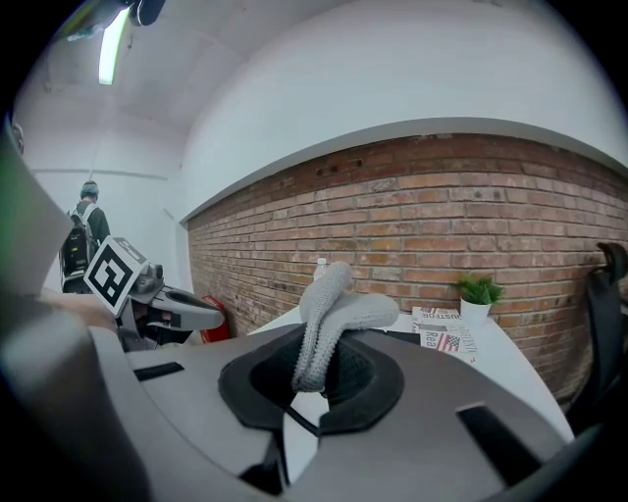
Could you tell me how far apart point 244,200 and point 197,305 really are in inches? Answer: 38.7
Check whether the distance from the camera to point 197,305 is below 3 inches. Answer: no
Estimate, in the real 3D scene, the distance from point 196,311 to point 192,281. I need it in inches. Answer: 98.4
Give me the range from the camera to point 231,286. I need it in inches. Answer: 46.3
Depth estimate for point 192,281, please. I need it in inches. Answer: 74.6
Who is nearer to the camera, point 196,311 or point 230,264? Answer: point 196,311
